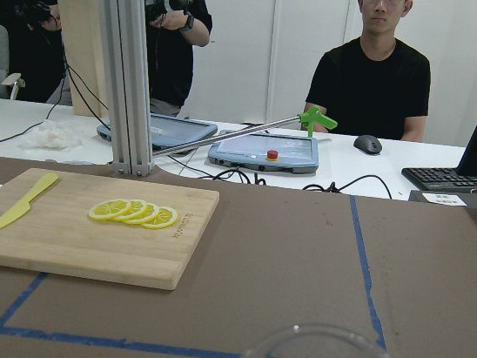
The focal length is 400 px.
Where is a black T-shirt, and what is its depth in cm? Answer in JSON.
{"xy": [367, 95], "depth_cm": 160.4}
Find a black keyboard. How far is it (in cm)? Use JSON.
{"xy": [427, 179], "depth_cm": 106.9}
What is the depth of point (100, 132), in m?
1.16
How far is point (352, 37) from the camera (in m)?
2.38
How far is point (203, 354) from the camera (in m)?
0.40
